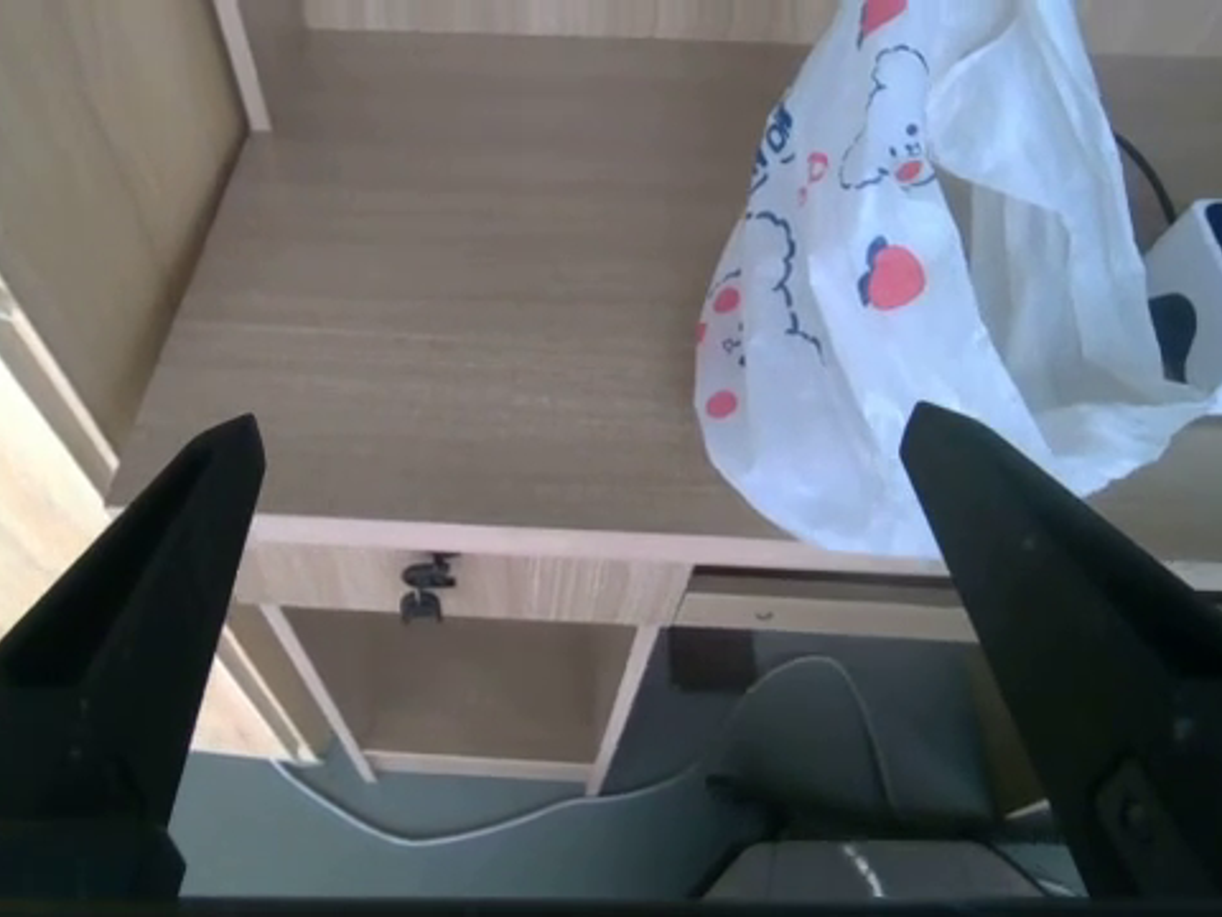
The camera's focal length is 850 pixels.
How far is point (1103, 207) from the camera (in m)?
0.460
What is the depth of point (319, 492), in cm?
44.4
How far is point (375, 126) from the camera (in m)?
0.629
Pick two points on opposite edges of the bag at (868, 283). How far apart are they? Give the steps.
True size ~ 24.4 cm
Endpoints: (697, 342), (1124, 197)
Size in pixels = sqrt((1124 - 697)**2 + (342 - 197)**2) = 451 px
